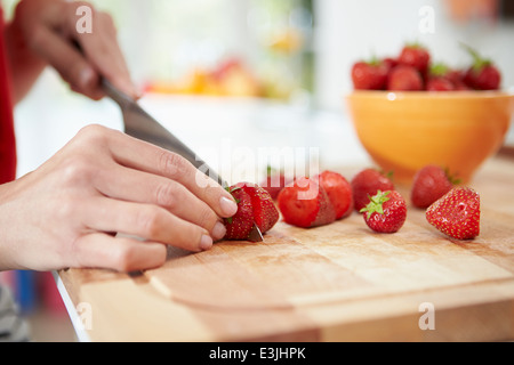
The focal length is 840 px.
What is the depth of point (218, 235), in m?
0.50
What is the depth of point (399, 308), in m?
0.42
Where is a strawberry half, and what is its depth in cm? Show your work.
Position in the image: (305, 204)
Edges: (280, 192), (335, 218)
Span in pixels = sqrt((335 - 280)^2 + (218 - 192)^2) = 61 px
Actual span ≈ 3.9 cm
Distance from the camera = focal length * actual span / span in pixels = 840 * 3.9 / 61 = 53.7 cm
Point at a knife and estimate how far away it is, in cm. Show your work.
Position in the image: (160, 137)
Edges: (102, 83), (263, 238)
Span in pixels = sqrt((263 - 102)^2 + (238 - 83)^2) = 223 px
Actual span ≈ 15.2 cm
Distance from the camera = focal length * actual span / span in pixels = 840 * 15.2 / 223 = 57.3 cm
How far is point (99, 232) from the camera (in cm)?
46.5
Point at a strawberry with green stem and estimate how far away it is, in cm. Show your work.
Position in the image: (385, 211)
Edges: (368, 225), (403, 199)
Span in pixels = sqrt((403 - 368)^2 + (225 - 199)^2) = 44 px
Actual span ≈ 2.8 cm
Distance from the camera = focal length * actual span / span in pixels = 840 * 2.8 / 44 = 53.5 cm
